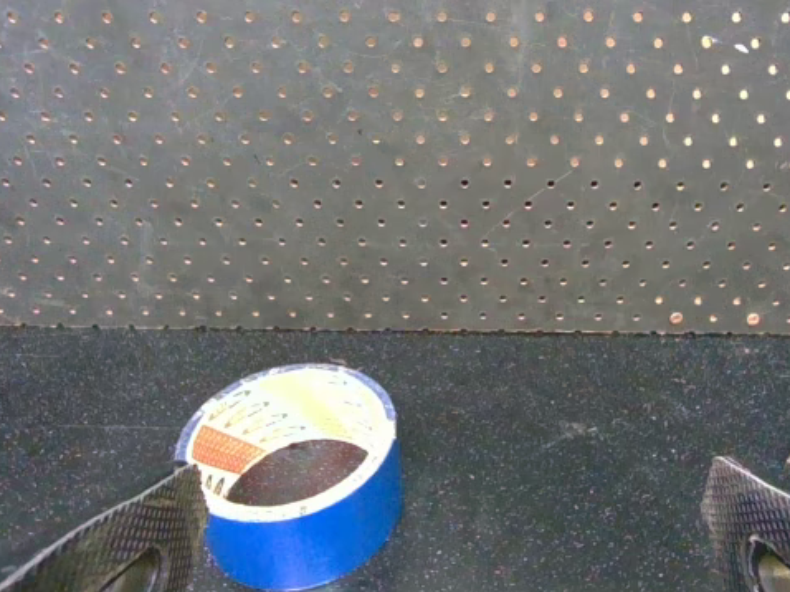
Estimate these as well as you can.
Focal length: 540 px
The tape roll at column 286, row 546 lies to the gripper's left.
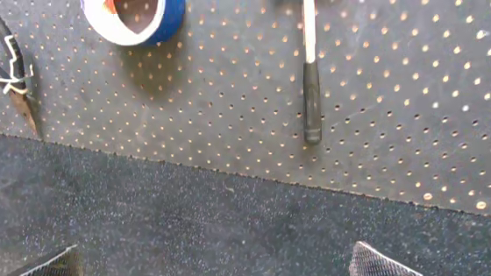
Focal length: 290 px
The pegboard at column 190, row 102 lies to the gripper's left.
